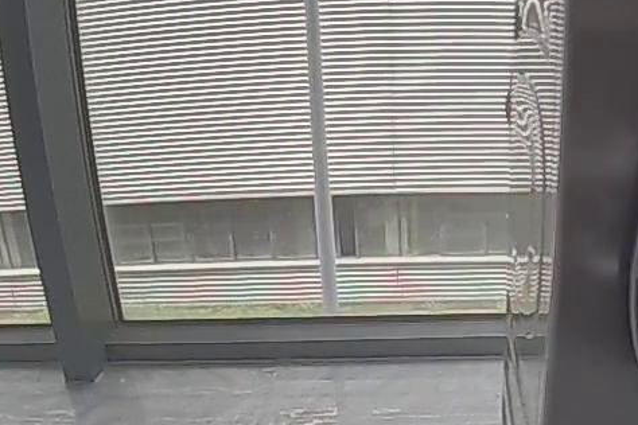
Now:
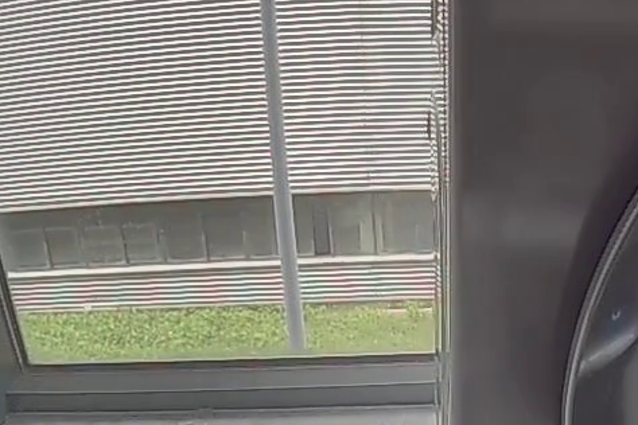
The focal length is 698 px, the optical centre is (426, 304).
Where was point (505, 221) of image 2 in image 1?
[593, 152]
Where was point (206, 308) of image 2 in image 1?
[290, 270]
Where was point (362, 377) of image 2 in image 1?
[427, 332]
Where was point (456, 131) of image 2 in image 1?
[564, 92]
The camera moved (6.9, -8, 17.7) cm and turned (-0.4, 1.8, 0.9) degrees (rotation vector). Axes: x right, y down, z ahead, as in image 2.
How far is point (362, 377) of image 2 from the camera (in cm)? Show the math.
Match in image 1: (427, 332)
Lens distortion: small
Without the rotation = (427, 332) rotated by (0.4, -1.8, -0.9) degrees = (405, 327)
Parallax in y = 327 - 377 = -50 px
Pixels from centre = 327 - 304 = 23 px
Depth = (focal length × move down - pixels from centre × move ahead) / parallax = (698 × (-8) - 23 × 17.7) / (-50) = (-5584 - 407.1) / (-50) = -5991.1 / (-50) = 119.8 cm
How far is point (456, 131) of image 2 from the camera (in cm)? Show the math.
Match in image 1: (564, 92)
Lens distortion: too large to triangulate
Depth ≈ 32.6 cm
